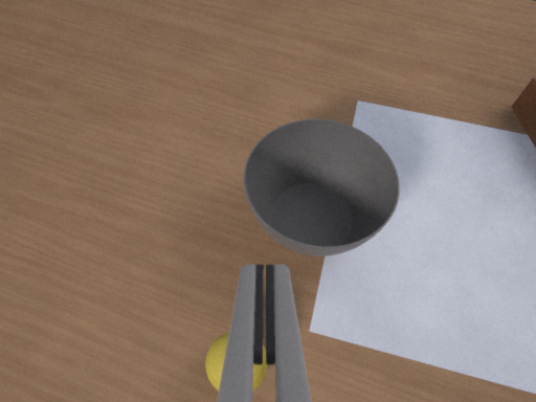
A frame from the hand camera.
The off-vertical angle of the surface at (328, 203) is 90 degrees.
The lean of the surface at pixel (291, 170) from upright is 26 degrees.
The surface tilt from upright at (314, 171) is 27 degrees.
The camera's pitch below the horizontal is 59 degrees.
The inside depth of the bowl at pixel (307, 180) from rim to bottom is 57 mm.
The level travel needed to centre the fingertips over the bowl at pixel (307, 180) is 123 mm.
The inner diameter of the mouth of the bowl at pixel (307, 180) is 108 mm.
